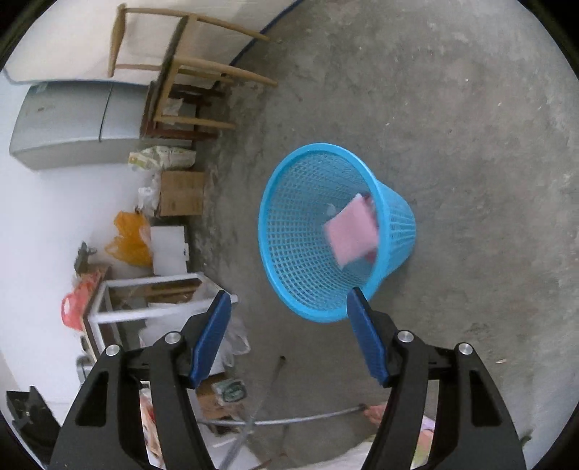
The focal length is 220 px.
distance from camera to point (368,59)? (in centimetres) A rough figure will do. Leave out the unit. 38
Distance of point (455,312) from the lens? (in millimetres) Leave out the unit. 300
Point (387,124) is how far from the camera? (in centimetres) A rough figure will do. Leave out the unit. 39
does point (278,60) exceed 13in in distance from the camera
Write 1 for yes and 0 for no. 1
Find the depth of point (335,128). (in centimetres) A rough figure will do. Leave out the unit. 50
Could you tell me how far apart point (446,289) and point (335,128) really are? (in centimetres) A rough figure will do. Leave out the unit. 44
